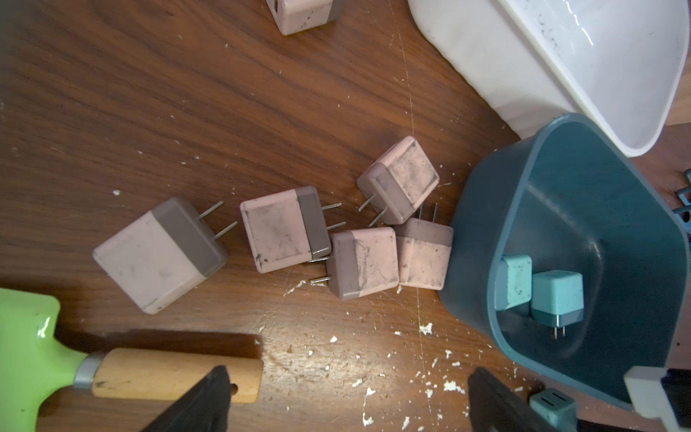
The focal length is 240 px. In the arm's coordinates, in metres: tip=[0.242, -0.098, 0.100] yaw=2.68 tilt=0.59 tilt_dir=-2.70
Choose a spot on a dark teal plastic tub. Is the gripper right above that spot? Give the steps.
Dark teal plastic tub: at (558, 200)
Spot straight below the gripper: (301, 303)
Offset right in the picture ~ 0.252 m
Offset up in the picture ~ 0.074 m
Picture right, in the arm's axes = (cos(yaw), sin(yaw)) = (cos(2.68), sin(2.68)) = (-0.895, 0.445)
Picture up, in the arm's axes = (-sin(yaw), cos(yaw)) = (-0.445, -0.895)
Move = offset right * picture right + offset up * picture up = 0.252 * (-0.895, 0.445) + 0.074 * (-0.445, -0.895) = (-0.258, 0.046) m
Goal = tip + move = (0.242, -0.098) + (-0.258, 0.046) = (-0.016, -0.052) m
Length of the move = sqrt((-0.258)**2 + 0.046**2) = 0.262 m
Lined up (within 0.02 m)? 0.262 >= 0.02, so no
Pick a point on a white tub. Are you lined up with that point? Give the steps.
White tub: at (550, 57)
Spot straight below the gripper: (301, 303)
Offset right in the picture ~ 0.140 m
Offset up in the picture ~ 0.149 m
Picture right, in the arm's axes = (cos(yaw), sin(yaw)) = (cos(2.68), sin(2.68)) = (-0.895, 0.445)
Picture up, in the arm's axes = (-sin(yaw), cos(yaw)) = (-0.445, -0.895)
Move = offset right * picture right + offset up * picture up = 0.140 * (-0.895, 0.445) + 0.149 * (-0.445, -0.895) = (-0.192, -0.071) m
Goal = tip + move = (0.242, -0.098) + (-0.192, -0.071) = (0.050, -0.169) m
Length of the move = sqrt((-0.192)**2 + (-0.071)**2) = 0.205 m
Lined up (within 0.02 m)? 0.205 >= 0.02, so no
